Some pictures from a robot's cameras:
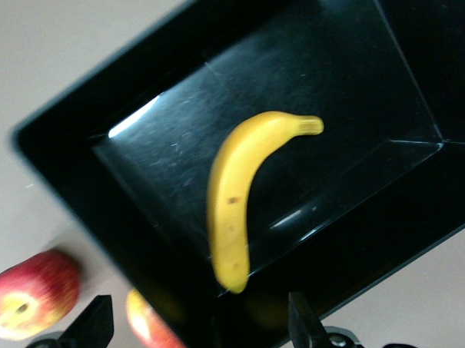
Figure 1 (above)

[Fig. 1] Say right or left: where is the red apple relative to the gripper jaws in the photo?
Left.
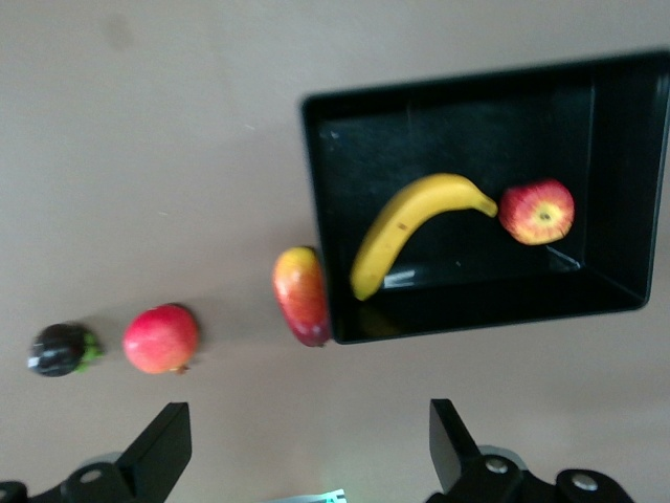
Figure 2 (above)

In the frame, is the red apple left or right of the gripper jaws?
Right.
